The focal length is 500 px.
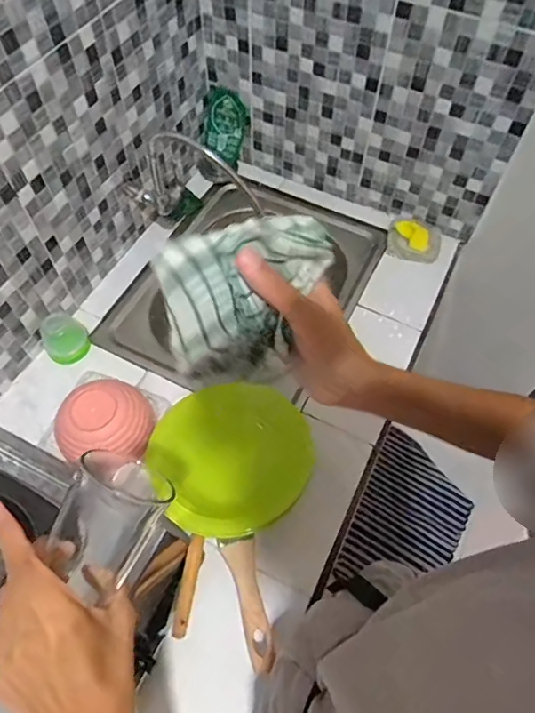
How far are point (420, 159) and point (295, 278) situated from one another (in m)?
0.702

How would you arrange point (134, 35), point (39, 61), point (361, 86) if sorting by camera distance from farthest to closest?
point (361, 86) → point (134, 35) → point (39, 61)

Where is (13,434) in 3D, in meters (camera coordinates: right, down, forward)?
(-0.402, 0.123, 0.792)

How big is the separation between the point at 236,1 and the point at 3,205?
520 millimetres

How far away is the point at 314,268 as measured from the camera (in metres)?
0.341

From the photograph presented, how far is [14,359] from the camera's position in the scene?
2.709 ft

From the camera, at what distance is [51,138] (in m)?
0.707

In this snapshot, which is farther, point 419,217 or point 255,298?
point 419,217

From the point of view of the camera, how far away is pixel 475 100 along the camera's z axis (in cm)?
79.3

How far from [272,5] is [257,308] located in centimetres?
71.4

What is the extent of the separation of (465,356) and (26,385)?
972 millimetres

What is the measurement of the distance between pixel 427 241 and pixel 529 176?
9.23 inches

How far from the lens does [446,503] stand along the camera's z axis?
2.772 ft

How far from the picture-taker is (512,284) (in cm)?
99.0

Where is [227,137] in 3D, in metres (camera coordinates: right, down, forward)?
(-0.084, -0.463, 1.057)

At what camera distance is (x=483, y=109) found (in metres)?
0.798

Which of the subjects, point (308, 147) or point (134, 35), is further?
point (308, 147)

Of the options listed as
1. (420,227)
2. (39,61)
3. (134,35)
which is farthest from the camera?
(420,227)

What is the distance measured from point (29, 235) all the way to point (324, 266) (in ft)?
1.876

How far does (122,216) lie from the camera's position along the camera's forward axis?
92.4 centimetres

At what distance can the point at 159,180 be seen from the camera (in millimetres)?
853

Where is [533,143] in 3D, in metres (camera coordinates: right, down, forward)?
(0.378, -0.303, 0.711)

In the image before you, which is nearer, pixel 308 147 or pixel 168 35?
pixel 168 35
